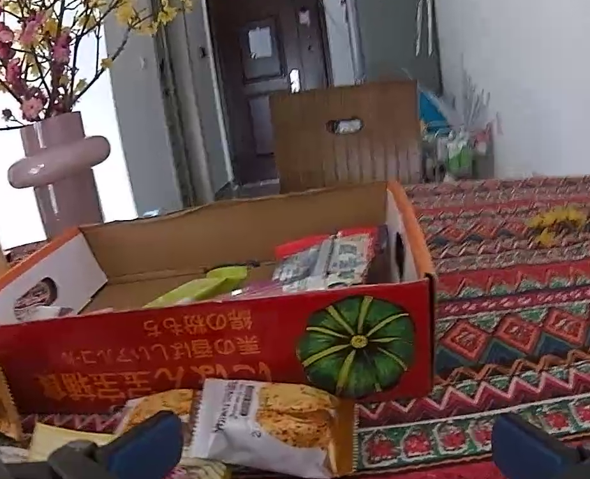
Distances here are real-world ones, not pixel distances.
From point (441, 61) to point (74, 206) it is 111.5in.
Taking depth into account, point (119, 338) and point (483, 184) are 23.1in apart.
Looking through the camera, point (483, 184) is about 26.3in away.
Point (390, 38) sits 114.1in from the camera.
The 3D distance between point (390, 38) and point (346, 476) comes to 122.9in.
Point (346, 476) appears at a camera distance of 7.6in.
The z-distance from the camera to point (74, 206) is 22.9in.
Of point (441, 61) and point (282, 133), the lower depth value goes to point (282, 133).
